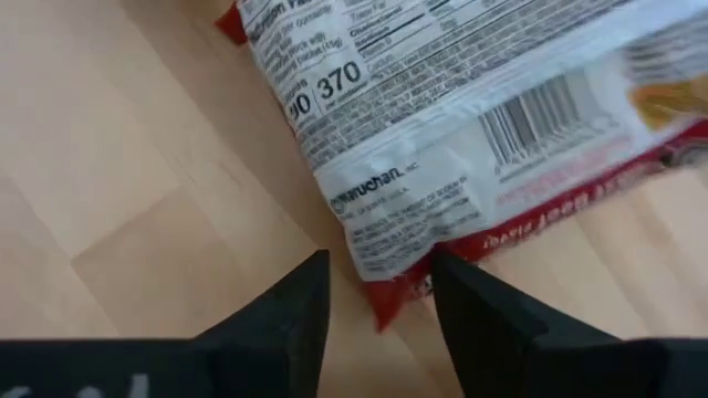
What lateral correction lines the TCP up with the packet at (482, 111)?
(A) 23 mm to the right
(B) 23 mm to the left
A
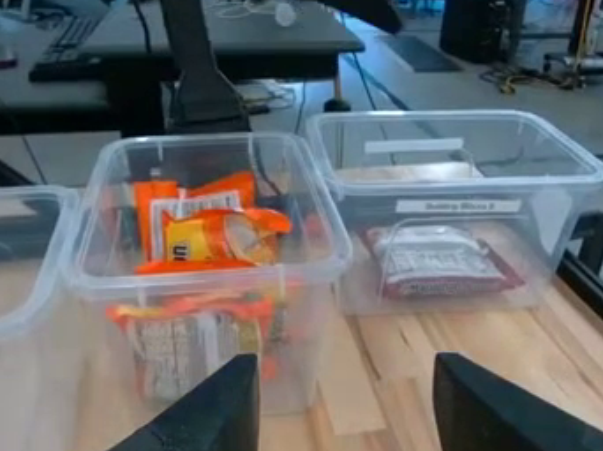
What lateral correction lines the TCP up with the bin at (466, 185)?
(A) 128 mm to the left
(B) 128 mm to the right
B
